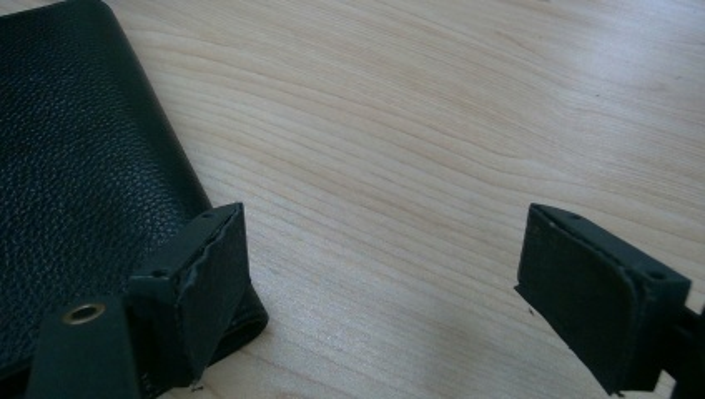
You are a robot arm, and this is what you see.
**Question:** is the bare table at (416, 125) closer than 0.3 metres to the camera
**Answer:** yes

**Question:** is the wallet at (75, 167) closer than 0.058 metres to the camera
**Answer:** no

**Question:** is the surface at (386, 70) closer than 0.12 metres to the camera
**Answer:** no

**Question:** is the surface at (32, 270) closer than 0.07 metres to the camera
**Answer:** no

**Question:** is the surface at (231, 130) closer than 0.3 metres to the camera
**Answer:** yes

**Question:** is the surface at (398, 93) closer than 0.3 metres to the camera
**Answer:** yes

